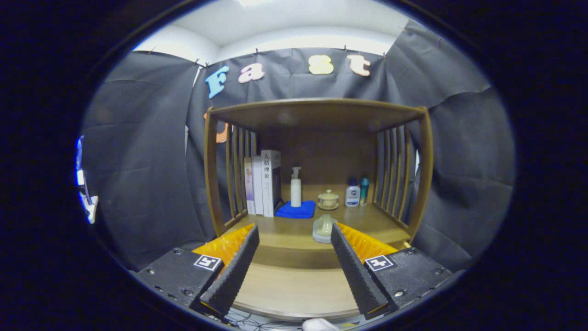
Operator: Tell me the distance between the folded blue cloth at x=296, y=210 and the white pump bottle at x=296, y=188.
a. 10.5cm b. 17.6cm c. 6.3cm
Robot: a
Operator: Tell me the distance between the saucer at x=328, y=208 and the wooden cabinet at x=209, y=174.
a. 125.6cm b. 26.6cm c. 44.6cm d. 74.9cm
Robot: c
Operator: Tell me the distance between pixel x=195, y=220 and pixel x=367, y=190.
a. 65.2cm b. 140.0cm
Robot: b
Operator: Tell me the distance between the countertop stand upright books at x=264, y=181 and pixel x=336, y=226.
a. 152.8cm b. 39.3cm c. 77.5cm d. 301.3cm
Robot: b
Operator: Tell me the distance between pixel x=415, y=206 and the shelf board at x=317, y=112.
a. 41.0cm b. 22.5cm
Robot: a
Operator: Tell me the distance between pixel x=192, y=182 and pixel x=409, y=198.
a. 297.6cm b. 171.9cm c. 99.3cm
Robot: b
